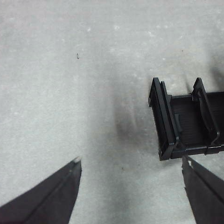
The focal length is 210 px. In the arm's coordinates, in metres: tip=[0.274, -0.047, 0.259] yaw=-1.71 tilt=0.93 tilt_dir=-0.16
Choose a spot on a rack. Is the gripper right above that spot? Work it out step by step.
Rack: pixel (189, 121)
Going straight down, the gripper lands at: (130, 216)
Gap right in the image ≈ 0.111 m
Gap up in the image ≈ 0.158 m
Image right, in the arm's axes = (cos(yaw), sin(yaw)) = (cos(-1.71), sin(-1.71)) = (-0.139, -0.990)
Image up, in the arm's axes = (-sin(yaw), cos(yaw)) = (0.990, -0.139)
Move = gap right × image right + gap up × image up = 0.111 × (-0.139, -0.990) + 0.158 × (0.990, -0.139) = (0.141, -0.132) m
New position = tip + move = (0.274, -0.047) + (0.141, -0.132) = (0.415, -0.179) m
Distance to move = √(0.141² + (-0.132)²) = 0.193 m
Lined up (within 0.02 m)? 0.193 ≥ 0.02, so no
